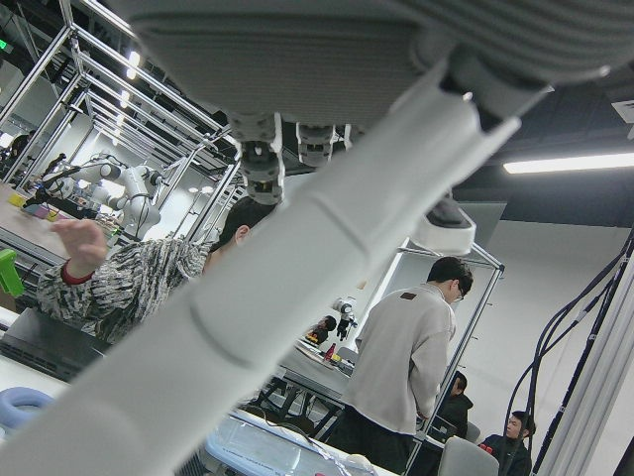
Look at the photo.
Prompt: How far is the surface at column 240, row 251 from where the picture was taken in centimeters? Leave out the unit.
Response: 7.4

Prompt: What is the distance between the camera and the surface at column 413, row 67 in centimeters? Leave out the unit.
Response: 9.1

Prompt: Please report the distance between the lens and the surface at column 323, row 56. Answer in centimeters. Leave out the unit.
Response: 8.8

